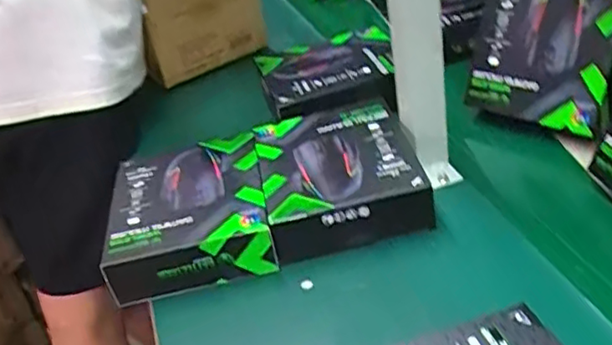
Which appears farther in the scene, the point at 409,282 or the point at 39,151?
the point at 39,151

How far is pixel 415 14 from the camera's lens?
592 mm

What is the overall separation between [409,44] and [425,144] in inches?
4.32

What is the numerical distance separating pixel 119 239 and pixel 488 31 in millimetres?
465

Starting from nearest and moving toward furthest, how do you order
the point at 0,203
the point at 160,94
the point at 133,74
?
the point at 133,74
the point at 160,94
the point at 0,203

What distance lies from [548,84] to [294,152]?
285 mm

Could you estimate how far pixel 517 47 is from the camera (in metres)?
0.717

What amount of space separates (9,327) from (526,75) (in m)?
1.040

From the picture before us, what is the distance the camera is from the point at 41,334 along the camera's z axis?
1.422 m

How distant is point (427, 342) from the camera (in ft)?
1.232

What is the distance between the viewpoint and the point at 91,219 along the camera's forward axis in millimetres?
1017

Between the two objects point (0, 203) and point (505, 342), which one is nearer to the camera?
point (505, 342)

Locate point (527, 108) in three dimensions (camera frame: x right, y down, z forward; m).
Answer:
(0.247, -0.071, 0.710)

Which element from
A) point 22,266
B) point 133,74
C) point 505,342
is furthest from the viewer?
point 22,266

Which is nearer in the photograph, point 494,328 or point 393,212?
point 494,328

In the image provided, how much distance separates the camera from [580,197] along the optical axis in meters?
0.729

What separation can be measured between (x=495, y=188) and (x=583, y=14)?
0.234m

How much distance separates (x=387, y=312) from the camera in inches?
25.50

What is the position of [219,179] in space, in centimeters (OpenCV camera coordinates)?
(-9.0, 0.7, 66.7)

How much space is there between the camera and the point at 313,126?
69.9 centimetres

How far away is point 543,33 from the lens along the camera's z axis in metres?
0.692

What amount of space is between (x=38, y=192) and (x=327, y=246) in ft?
1.759

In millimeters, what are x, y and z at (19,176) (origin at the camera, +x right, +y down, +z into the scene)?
(-411, 5, 917)
